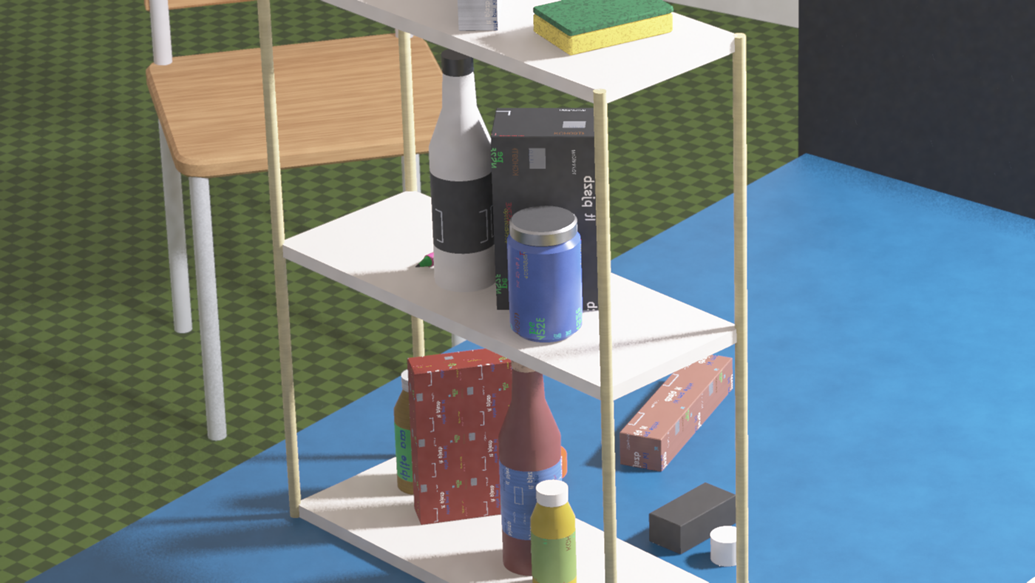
the jar at x=544, y=274 depth estimate ... 3.50 metres
the point at x=462, y=237 → the jar at x=544, y=274 length ... 0.14 metres
depth difference (the point at x=491, y=118 farther than the sponge at x=600, y=22) ... 3.47 metres
the cap at x=724, y=546 z distance from camera ... 3.75 metres
